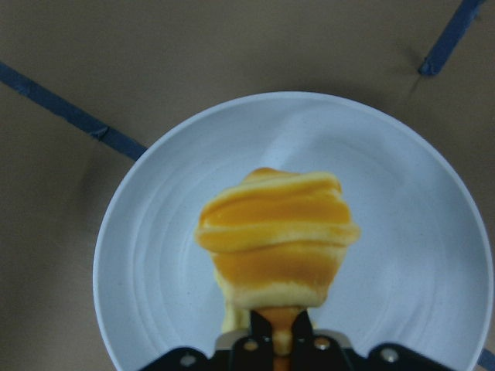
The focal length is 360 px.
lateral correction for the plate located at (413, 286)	right
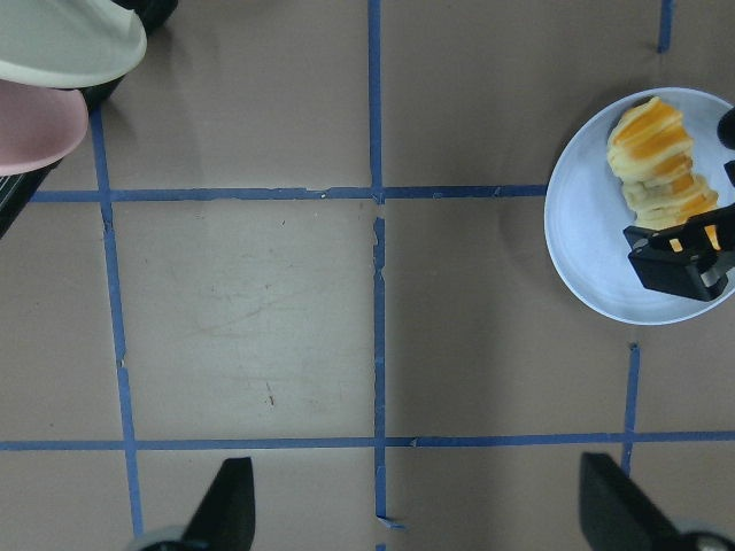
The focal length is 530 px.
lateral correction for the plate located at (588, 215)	right
